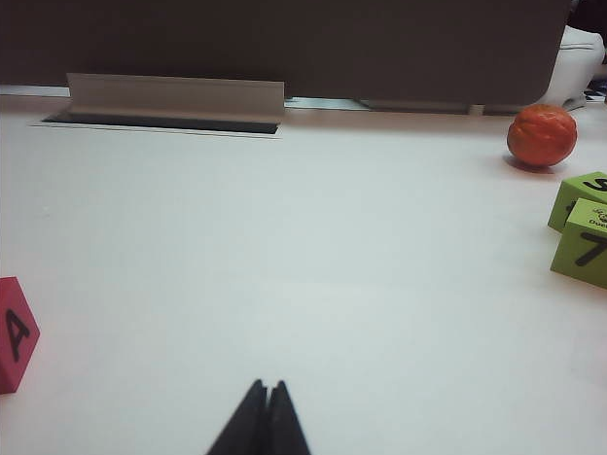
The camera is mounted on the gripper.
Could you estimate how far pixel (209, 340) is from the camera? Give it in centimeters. That's 30.7 centimeters.
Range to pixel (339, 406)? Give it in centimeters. 26.1 centimeters.
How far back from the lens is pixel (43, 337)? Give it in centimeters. I'd say 31.0 centimeters.
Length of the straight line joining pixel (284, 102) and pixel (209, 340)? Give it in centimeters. Just about 51.2 centimeters.
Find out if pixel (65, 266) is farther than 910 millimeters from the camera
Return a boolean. False
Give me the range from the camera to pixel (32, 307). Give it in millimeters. I'd estimate 336 millimeters.
